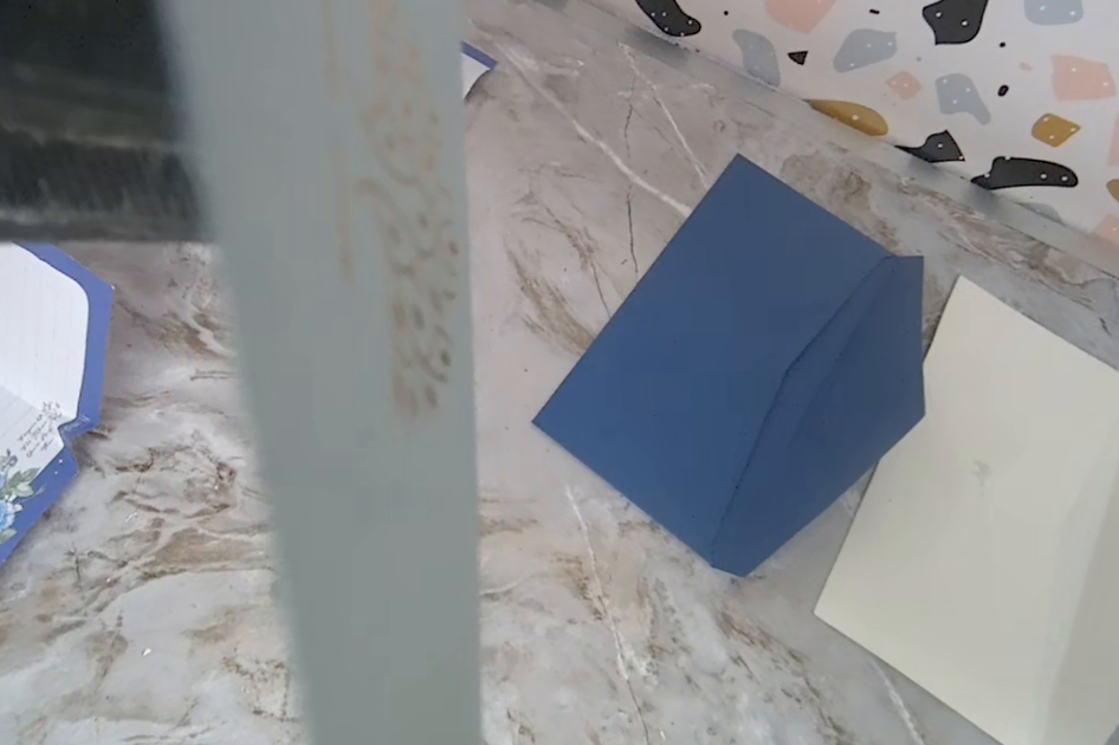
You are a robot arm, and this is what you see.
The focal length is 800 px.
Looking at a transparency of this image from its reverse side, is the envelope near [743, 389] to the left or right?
Left.

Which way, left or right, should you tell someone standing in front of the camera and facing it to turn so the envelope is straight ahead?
Left.

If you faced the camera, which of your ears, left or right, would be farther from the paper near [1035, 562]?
Right.

